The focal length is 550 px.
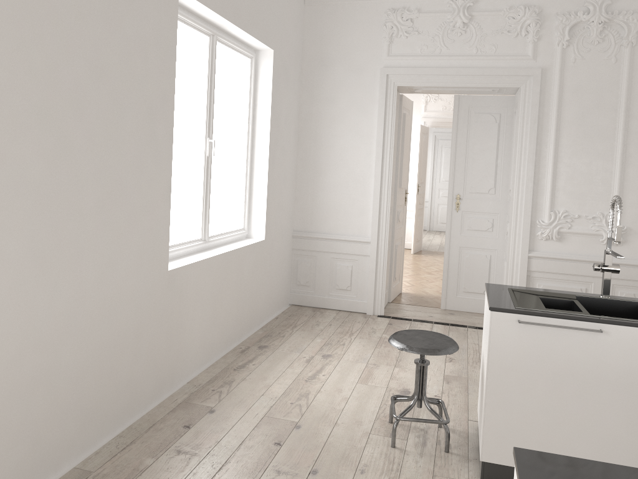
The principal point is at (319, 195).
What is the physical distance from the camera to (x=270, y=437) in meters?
3.10

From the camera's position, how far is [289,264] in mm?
6003

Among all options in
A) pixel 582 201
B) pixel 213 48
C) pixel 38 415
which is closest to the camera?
pixel 38 415

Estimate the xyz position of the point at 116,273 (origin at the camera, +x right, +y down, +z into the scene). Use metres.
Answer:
(-1.10, 0.42, 2.99)

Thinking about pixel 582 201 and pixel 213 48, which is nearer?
pixel 213 48

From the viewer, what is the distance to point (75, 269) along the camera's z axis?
105 inches

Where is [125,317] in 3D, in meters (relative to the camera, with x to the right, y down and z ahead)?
(-1.09, 0.69, 3.10)

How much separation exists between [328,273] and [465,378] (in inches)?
84.0

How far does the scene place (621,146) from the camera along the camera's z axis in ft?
17.0

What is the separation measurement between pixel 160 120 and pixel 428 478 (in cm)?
247

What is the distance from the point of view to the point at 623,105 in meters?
5.15

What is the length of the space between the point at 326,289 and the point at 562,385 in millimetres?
3501

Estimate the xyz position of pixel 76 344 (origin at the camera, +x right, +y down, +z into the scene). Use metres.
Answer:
(-1.19, 0.73, 2.71)

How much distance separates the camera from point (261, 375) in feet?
13.2

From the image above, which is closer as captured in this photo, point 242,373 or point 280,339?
point 242,373

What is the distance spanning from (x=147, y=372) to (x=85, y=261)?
975mm

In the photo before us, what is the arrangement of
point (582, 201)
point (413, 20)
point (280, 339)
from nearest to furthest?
point (280, 339) → point (582, 201) → point (413, 20)

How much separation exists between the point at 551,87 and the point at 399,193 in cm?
201

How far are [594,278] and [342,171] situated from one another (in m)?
2.69

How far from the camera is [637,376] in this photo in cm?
257

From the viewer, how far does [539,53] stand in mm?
5353

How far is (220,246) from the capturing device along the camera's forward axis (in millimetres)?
4661

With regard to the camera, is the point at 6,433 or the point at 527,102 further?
the point at 527,102
